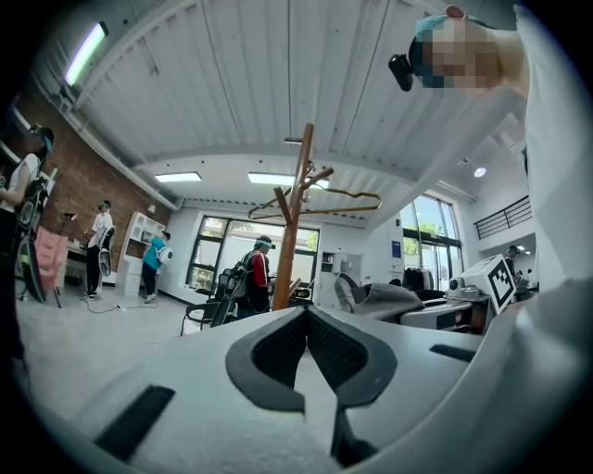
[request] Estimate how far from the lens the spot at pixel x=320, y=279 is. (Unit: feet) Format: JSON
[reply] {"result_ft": 8.8}
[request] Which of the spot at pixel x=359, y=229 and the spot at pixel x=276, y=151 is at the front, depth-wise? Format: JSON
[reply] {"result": "spot at pixel x=276, y=151"}
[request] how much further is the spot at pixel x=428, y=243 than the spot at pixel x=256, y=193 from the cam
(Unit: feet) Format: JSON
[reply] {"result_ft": 2.4}
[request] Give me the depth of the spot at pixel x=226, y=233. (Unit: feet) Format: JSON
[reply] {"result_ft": 11.8}
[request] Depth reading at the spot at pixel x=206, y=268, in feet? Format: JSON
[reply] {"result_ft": 10.8}
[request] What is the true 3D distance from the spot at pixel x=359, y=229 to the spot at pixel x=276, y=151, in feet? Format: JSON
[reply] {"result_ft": 9.0}
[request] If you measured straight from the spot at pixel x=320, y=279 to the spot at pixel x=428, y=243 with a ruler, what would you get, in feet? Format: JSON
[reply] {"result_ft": 13.4}
